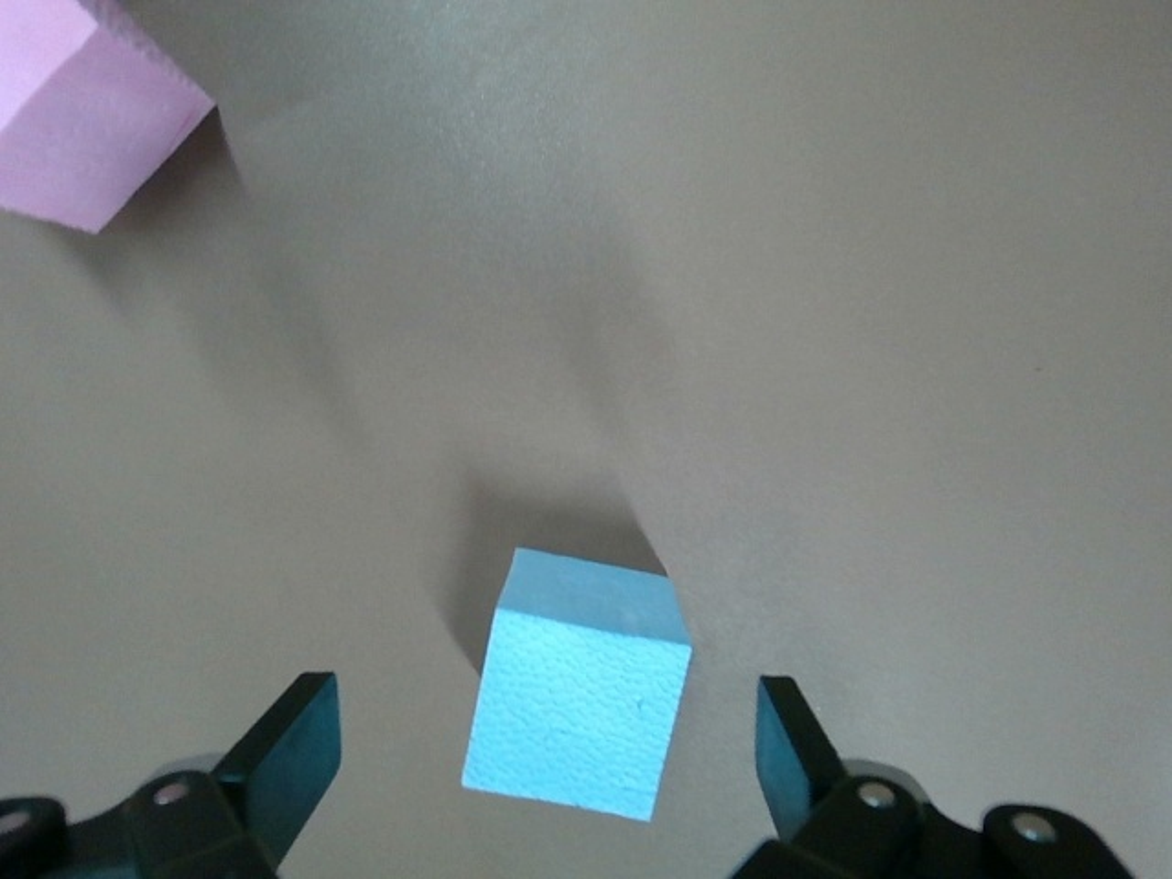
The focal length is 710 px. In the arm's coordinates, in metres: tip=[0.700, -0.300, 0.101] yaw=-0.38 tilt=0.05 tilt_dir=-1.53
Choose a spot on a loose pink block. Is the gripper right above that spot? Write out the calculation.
Loose pink block: pixel (83, 110)
Going straight down, the gripper lands at: (553, 639)
Gap right in the picture ≈ -0.130 m
Gap up in the picture ≈ 0.156 m
Picture right, in the arm's axes = (cos(yaw), sin(yaw)) = (cos(-0.38), sin(-0.38)) = (0.929, -0.371)
Picture up, in the arm's axes = (-sin(yaw), cos(yaw)) = (0.371, 0.929)
Move = gap right * picture right + gap up * picture up = -0.130 * (0.929, -0.371) + 0.156 * (0.371, 0.929) = (-0.063, 0.193) m
Target = tip + move = (0.700, -0.300) + (-0.063, 0.193) = (0.637, -0.107) m
Distance to move = sqrt((-0.063)^2 + 0.193^2) = 0.203 m
Lined up (within 0.02 m)? 0.203 >= 0.02, so no
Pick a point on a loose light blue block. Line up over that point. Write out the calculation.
Loose light blue block: pixel (577, 704)
Going straight down, the gripper lands at: (553, 639)
Gap right in the picture ≈ 0.007 m
Gap up in the picture ≈ -0.021 m
Picture right, in the arm's axes = (cos(yaw), sin(yaw)) = (cos(-0.38), sin(-0.38)) = (0.929, -0.371)
Picture up, in the arm's axes = (-sin(yaw), cos(yaw)) = (0.371, 0.929)
Move = gap right * picture right + gap up * picture up = 0.007 * (0.929, -0.371) + (-0.021) * (0.371, 0.929) = (-0.001, -0.022) m
Target = tip + move = (0.700, -0.300) + (-0.001, -0.022) = (0.699, -0.322) m
Distance to move = sqrt((-0.001)^2 + (-0.022)^2) = 0.022 m
Lined up already (within 0.02 m)? 0.022 >= 0.02, so no
